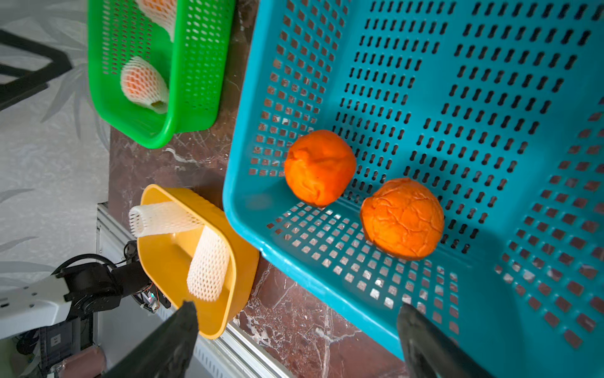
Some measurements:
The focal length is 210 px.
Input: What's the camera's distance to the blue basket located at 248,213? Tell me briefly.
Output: Approximately 0.212 metres.
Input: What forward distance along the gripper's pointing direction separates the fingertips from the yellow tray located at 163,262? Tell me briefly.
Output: Around 0.244 metres to go.
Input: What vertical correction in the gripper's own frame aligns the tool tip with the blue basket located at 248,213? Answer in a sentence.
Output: The gripper should go 0.026 metres down.
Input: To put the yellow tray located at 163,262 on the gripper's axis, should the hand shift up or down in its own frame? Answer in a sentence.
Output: Shift down.
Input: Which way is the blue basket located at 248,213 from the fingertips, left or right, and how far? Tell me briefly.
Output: Probably 0.048 metres to the left.
